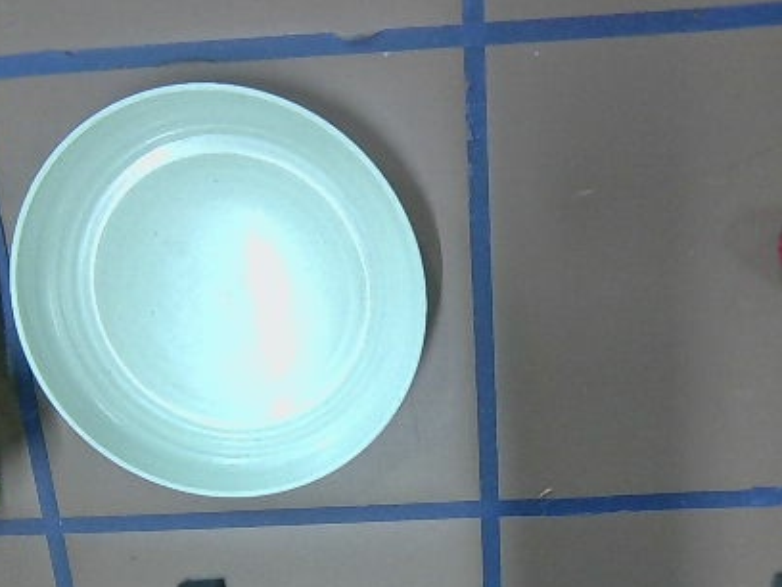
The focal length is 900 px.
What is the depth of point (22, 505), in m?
0.49
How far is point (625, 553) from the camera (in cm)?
48.2
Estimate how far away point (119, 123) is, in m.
0.40
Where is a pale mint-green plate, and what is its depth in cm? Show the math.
Location: (219, 284)
Opposite edges: (12, 290), (424, 290)
Size in pixels = 424 - 12 = 412 px
True size ≈ 19.5 cm
Distance = focal length * true size / size in pixels = 900 * 19.5 / 412 = 42.6 cm
